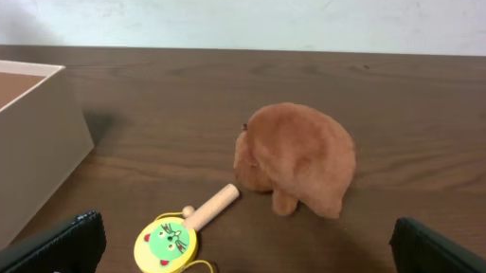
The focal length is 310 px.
Input: Sliding the square white cardboard box at 19,141 straight sideways out of the frame, which way is the shorter trip, left or right?
Options: left | right
Output: left
Input: If an object sitting exactly at the photo's centre swapped places with the square white cardboard box at 19,141, which way would the square white cardboard box at 19,141 move, left or right?
Options: right | left
Output: right
